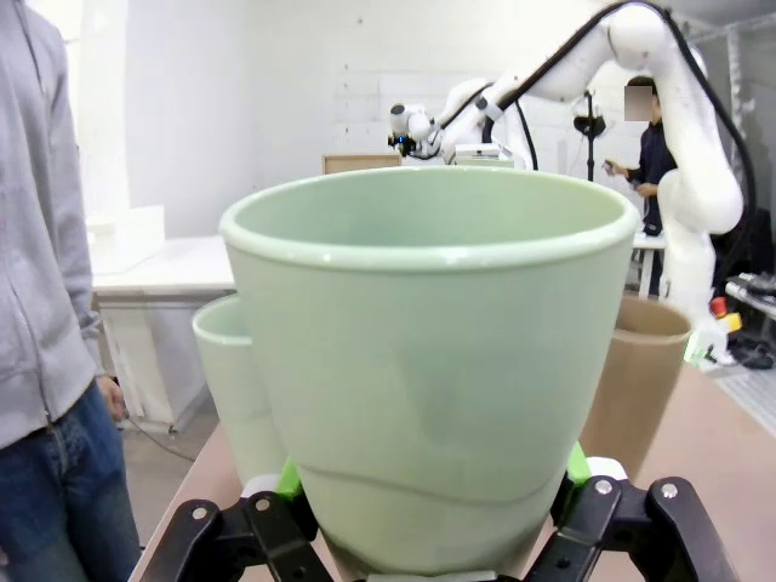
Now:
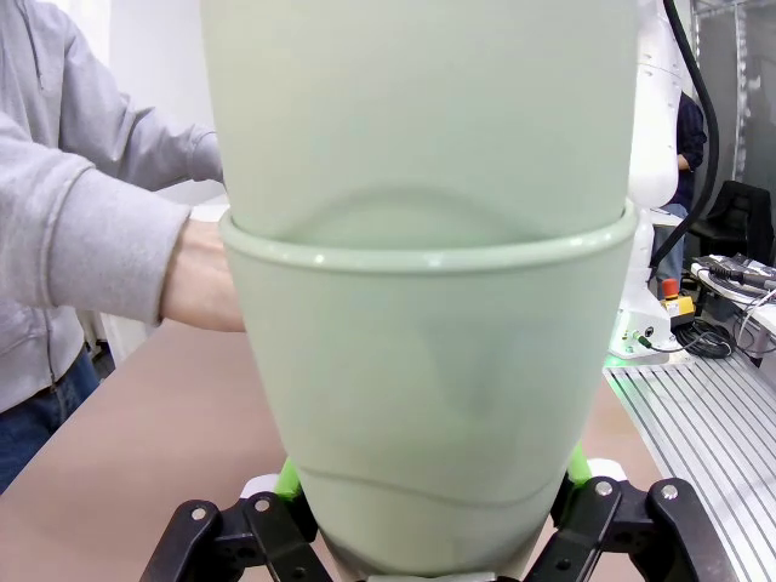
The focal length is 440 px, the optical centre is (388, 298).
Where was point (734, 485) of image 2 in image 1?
out of view
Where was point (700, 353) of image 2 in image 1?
[752, 365]
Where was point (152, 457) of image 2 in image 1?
hidden
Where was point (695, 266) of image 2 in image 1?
[730, 285]
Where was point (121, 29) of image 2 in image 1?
[138, 51]
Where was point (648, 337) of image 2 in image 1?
[710, 354]
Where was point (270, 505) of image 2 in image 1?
on the gripper
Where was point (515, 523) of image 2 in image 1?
on the gripper
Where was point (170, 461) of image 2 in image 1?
hidden
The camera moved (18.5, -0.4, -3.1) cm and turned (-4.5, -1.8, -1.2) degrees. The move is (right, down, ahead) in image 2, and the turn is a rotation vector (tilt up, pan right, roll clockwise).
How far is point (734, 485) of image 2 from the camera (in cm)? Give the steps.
Same point in image 1: out of view, so can't triangulate
Estimated depth ~ 43.0 cm
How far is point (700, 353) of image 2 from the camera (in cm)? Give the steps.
Same point in image 1: (752, 365)
Lens distortion: too large to triangulate
Estimated depth ~ 76.9 cm
